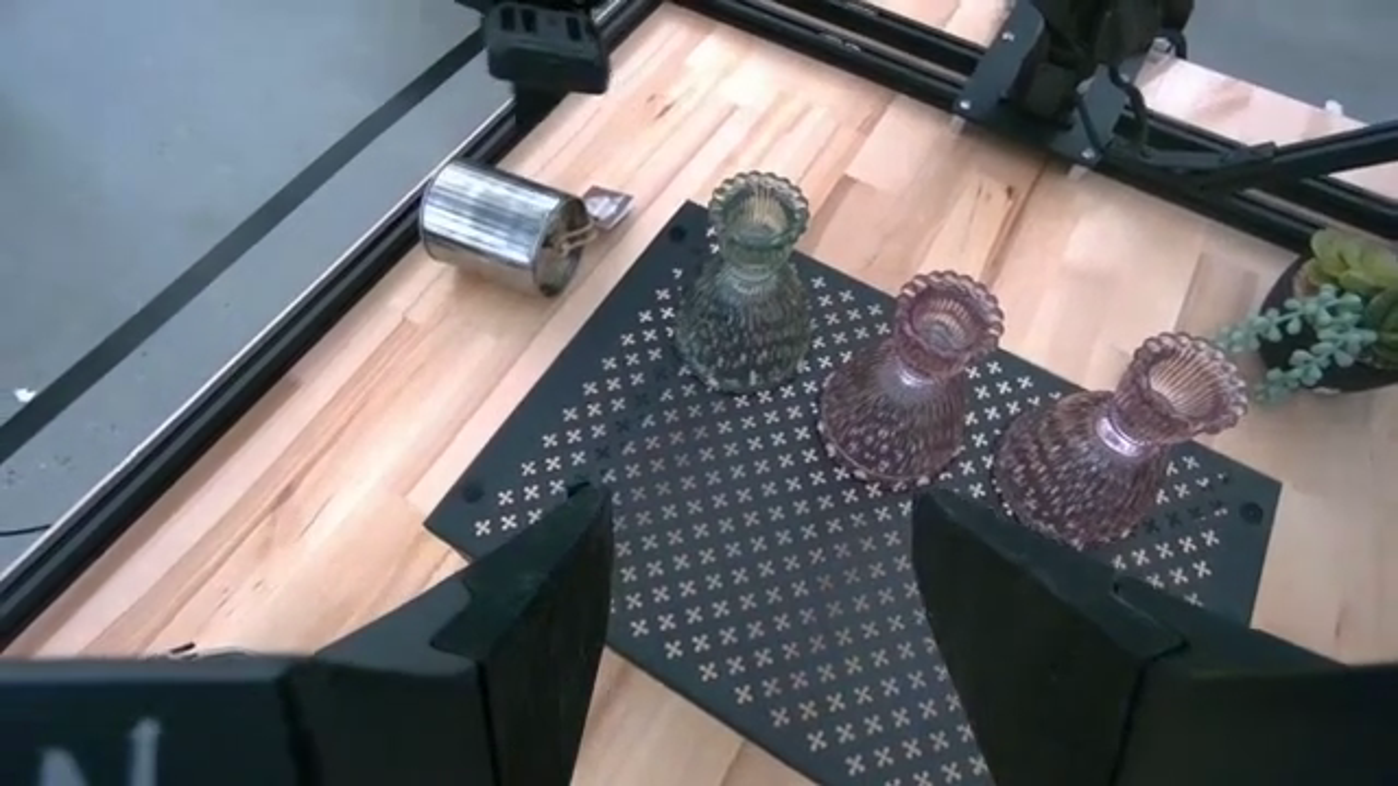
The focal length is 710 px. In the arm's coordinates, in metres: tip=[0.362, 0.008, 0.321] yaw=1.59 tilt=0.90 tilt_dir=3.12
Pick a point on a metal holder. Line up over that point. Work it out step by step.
Metal holder: pixel (507, 228)
Where the gripper would land: (707, 706)
Gap right in the picture ≈ -0.130 m
Gap up in the picture ≈ 0.303 m
Picture right, in the arm's axes = (cos(yaw), sin(yaw)) = (cos(1.59), sin(1.59)) = (-0.019, 1.000)
Picture up, in the arm's axes = (-sin(yaw), cos(yaw)) = (-1.000, -0.019)
Move = gap right × picture right + gap up × picture up = -0.130 × (-0.019, 1.000) + 0.303 × (-1.000, -0.019) = (-0.301, -0.136) m
Goal = tip + move = (0.362, 0.008) + (-0.301, -0.136) = (0.061, -0.128) m
Length of the move = √((-0.301)² + (-0.136)²) = 0.330 m
Lined up already (within 0.02 m)? 0.330 ≥ 0.02, so no
